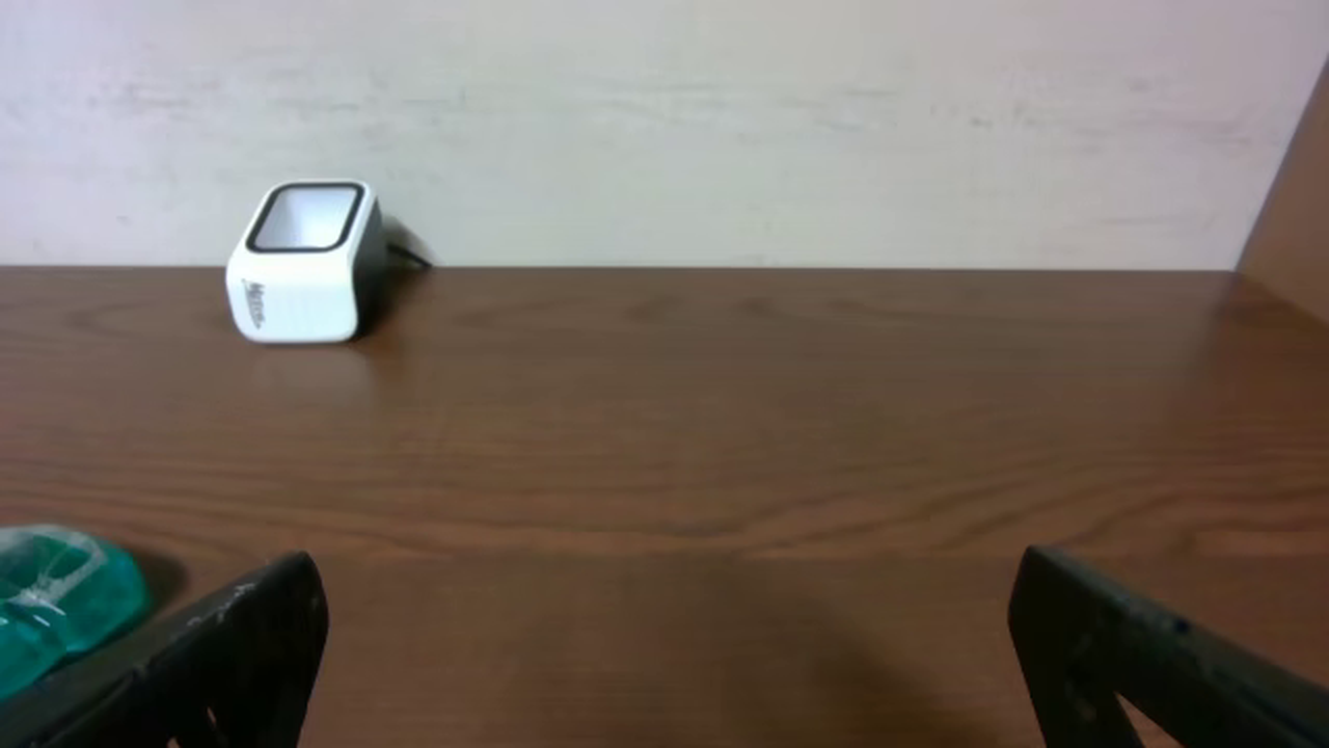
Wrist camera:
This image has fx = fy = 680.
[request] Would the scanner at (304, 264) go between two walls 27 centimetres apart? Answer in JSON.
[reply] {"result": true}
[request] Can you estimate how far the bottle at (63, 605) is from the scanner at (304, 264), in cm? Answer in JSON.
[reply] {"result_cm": 26.3}
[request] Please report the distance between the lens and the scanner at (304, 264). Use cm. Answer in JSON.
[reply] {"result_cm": 45.7}
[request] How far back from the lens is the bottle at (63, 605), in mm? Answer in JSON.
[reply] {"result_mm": 250}
